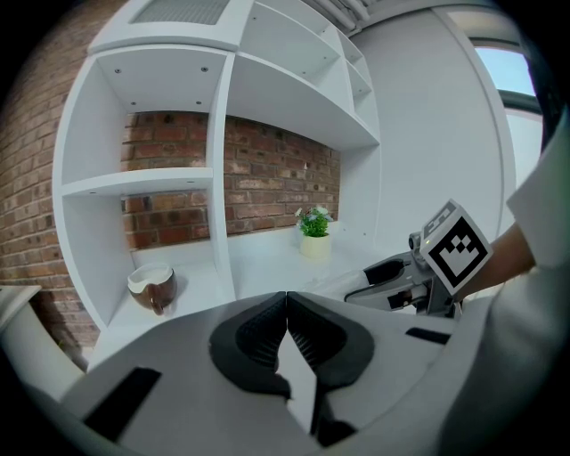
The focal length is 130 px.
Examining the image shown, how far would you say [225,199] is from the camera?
1.589 feet

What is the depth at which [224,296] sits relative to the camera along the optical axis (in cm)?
23.4

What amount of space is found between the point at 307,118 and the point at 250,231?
497 millimetres

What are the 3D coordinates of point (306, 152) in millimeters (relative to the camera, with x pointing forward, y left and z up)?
(672, -116, 410)

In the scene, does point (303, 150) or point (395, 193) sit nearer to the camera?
point (395, 193)

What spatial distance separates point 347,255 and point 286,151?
542mm

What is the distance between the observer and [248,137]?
0.482m

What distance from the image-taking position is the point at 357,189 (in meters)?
0.676

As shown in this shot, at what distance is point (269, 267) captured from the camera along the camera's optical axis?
1.321ft

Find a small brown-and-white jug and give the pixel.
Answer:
[150, 289]

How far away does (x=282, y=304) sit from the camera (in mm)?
96

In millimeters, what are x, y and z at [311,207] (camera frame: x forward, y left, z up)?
(768, -150, 116)

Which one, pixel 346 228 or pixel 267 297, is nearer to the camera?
pixel 267 297

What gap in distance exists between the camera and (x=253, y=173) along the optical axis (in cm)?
52.7

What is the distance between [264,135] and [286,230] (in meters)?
0.428

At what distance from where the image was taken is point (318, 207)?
1.416 feet

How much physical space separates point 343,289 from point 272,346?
0.130 meters

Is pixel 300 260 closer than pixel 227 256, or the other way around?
pixel 227 256
